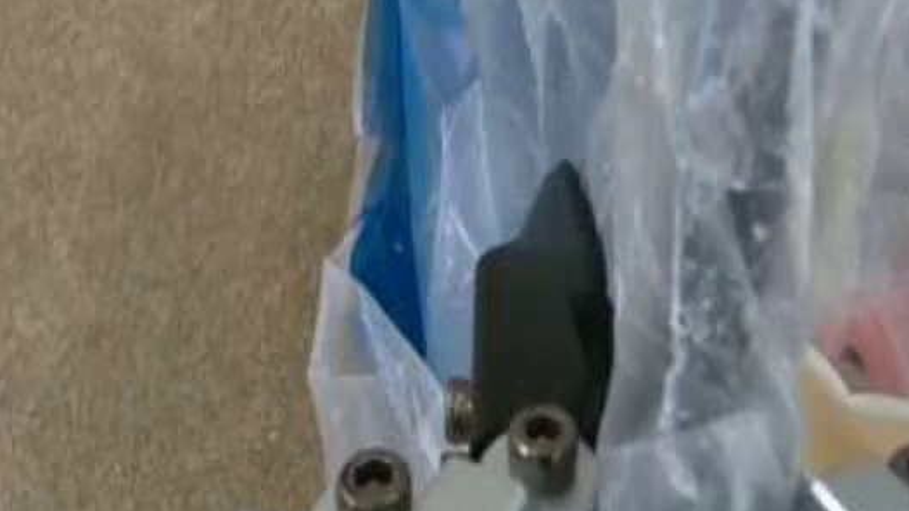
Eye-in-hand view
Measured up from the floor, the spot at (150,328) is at 0.0 cm.
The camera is 35.9 cm above the floor.
